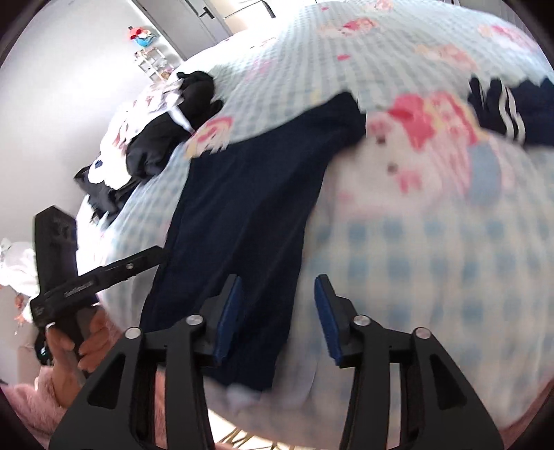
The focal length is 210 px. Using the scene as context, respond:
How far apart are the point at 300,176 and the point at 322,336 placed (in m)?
0.137

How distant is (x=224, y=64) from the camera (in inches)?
24.76

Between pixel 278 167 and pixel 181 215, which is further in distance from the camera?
pixel 181 215

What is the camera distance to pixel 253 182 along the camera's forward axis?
0.215m

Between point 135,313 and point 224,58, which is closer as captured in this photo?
point 135,313

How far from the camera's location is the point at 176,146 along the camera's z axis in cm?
39.2

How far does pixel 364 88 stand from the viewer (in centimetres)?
24.3

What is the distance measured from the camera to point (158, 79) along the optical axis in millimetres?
1853

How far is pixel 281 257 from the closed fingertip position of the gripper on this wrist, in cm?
3.6

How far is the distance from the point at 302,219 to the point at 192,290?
11.9 centimetres

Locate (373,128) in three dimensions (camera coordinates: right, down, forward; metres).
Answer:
(0.106, -0.107, 0.199)

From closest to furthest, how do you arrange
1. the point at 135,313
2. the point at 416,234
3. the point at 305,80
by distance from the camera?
1. the point at 416,234
2. the point at 135,313
3. the point at 305,80

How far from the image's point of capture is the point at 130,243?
0.909 ft

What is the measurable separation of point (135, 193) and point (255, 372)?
0.431 meters

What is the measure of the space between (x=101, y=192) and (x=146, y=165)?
168mm

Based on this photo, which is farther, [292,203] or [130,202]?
[130,202]

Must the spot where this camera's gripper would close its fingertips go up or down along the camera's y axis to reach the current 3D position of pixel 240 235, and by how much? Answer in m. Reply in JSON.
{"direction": "up", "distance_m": 0.028}

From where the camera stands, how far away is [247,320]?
0.149 meters

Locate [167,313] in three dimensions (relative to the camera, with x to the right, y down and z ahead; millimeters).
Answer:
(-106, 85, 174)

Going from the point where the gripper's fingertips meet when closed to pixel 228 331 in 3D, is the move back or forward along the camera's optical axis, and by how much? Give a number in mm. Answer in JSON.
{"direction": "back", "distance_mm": 49}

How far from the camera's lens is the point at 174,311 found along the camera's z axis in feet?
0.571

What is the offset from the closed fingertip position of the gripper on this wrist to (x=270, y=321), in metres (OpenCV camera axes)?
(-0.005, 0.034, 0.017)

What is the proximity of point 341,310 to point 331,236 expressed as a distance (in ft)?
0.273

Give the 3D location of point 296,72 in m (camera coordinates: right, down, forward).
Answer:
(0.041, -0.318, 0.357)

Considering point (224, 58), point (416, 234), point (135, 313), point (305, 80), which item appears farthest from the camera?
point (224, 58)

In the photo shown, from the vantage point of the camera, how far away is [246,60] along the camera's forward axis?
556mm

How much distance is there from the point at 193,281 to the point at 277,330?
0.093 metres
